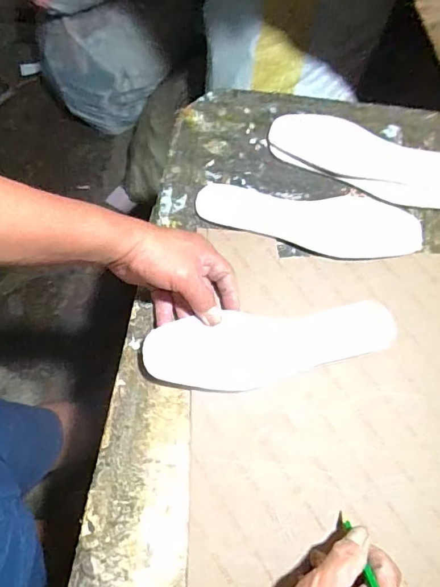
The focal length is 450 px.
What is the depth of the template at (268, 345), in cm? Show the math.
Edges: (142, 357), (394, 340)
Real size ≈ 25.6 cm
Size in pixels = √((394 - 142)² + (357 - 340)²) = 253 px
Depth = focal length × real size / size in pixels = 450 × 25.6 / 253 = 45.5 cm
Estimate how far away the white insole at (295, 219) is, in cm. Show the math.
Edges: (196, 213), (421, 232)
Real size ≈ 25.7 cm
Size in pixels = √((421 - 196)² + (232 - 213)²) = 226 px
Depth = focal length × real size / size in pixels = 450 × 25.7 / 226 = 51.2 cm
